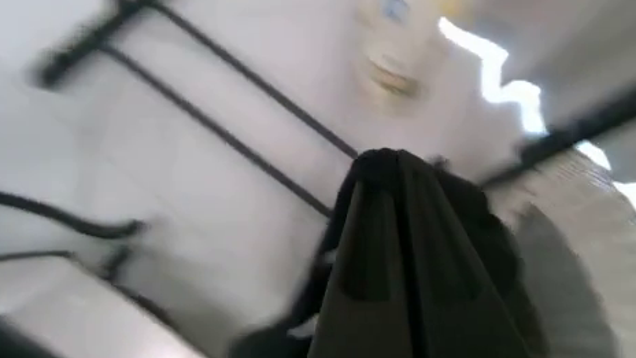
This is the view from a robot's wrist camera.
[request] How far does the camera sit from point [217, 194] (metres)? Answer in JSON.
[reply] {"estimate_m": 0.92}
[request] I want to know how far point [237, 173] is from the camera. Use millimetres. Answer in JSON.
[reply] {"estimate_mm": 938}
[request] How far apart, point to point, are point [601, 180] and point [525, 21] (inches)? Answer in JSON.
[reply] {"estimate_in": 27}
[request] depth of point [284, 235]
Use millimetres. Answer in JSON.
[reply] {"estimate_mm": 924}
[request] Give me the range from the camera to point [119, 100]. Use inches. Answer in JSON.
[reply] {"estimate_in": 36}
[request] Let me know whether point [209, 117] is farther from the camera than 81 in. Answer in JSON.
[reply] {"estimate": false}
